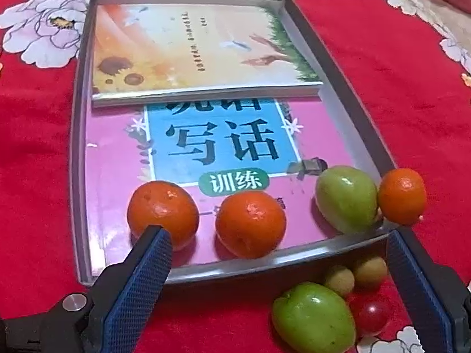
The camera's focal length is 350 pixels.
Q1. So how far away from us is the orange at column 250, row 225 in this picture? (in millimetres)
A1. Roughly 186 millimetres from the viewpoint.

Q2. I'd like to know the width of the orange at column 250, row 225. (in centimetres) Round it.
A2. roughly 4 centimetres

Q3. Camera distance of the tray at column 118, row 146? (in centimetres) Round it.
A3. Depth: 23 centimetres.

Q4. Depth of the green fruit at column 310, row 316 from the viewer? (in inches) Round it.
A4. It's 7 inches away.

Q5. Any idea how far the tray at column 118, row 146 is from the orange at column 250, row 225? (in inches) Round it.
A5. 5 inches

